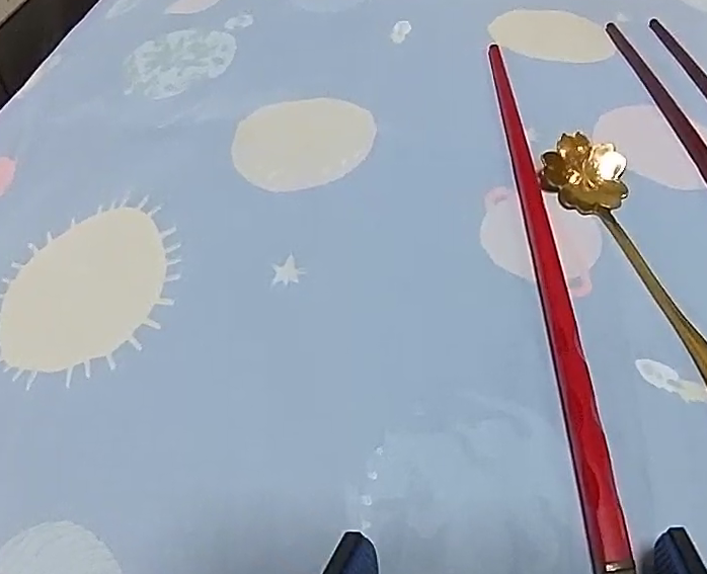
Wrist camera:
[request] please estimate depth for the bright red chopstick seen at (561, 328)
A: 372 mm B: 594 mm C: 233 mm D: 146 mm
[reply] D: 146 mm
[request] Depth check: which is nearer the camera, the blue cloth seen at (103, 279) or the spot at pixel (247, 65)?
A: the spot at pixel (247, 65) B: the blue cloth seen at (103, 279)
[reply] B: the blue cloth seen at (103, 279)
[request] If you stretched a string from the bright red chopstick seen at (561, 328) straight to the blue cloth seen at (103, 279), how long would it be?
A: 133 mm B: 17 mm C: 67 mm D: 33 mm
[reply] A: 133 mm
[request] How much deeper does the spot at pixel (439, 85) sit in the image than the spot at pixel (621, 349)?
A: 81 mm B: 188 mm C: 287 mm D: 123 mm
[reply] A: 81 mm
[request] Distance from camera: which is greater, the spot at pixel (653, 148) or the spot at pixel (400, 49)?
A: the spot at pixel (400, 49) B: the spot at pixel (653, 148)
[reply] A: the spot at pixel (400, 49)
